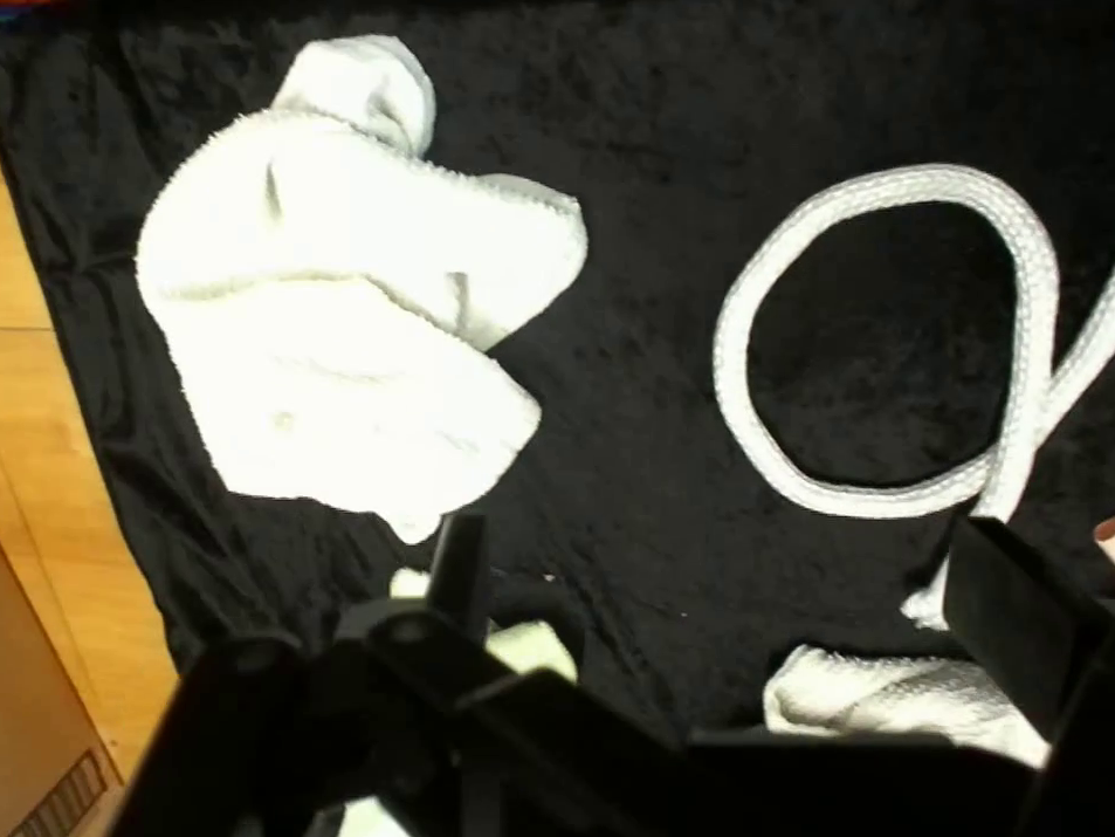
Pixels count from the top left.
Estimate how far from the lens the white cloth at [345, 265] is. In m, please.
0.35 m
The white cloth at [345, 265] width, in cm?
18 cm
